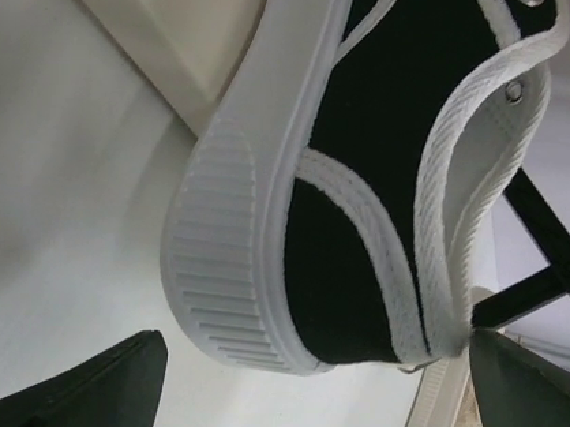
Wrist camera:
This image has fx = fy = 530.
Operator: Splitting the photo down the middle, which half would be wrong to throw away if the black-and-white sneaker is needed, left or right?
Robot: Right
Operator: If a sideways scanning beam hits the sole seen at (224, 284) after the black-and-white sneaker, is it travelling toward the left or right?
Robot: Left
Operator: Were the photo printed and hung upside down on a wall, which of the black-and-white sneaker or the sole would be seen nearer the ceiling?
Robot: The sole
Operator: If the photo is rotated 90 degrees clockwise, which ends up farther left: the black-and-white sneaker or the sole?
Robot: The sole
